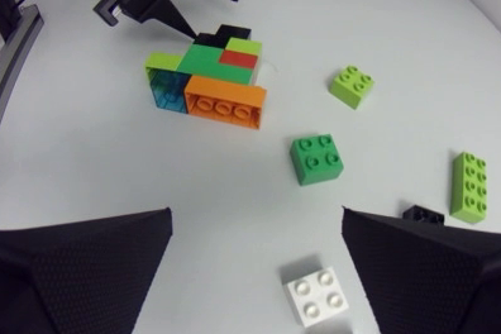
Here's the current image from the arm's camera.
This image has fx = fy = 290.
Was the camera aimed too far right to have the small green brick @ column 352, row 85 centred?
=> No
If the photo is flipped horizontally, on which side of the orange brick @ column 219, row 100 would the small green brick @ column 352, row 85 appear: left or right?
=> Left
